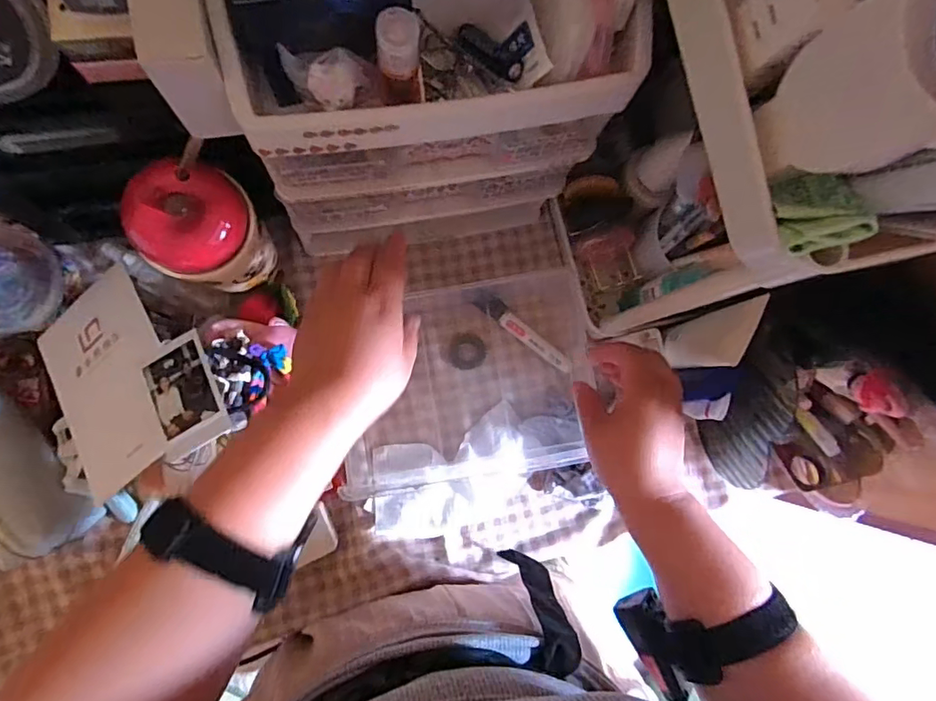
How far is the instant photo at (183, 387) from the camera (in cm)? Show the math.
Edges: (165, 343), (206, 443)
True size ≈ 7.9 cm
Size in pixels = √((206 - 165)² + (443 - 343)²) = 108 px
Focal length ≈ 530 px
Depth = focal length × true size / size in pixels = 530 × 7.9 / 108 = 38.8 cm
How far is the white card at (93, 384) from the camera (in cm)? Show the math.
Edges: (117, 265), (96, 503)
True size ≈ 18.7 cm
Size in pixels = √((117 - 96)² + (503 - 265)²) = 239 px
Depth = focal length × true size / size in pixels = 530 × 18.7 / 239 = 41.5 cm
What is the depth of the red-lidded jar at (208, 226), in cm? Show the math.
Edges: (122, 228), (265, 228)
True size ≈ 10.7 cm
Size in pixels = 265 - 122 = 143 px
Depth = focal length × true size / size in pixels = 530 × 10.7 / 143 = 39.7 cm
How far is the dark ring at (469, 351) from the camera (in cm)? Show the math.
Edges: (447, 351), (487, 351)
True size ≈ 3.9 cm
Size in pixels = 487 - 447 = 40 px
Depth = focal length × true size / size in pixels = 530 × 3.9 / 40 = 51.7 cm
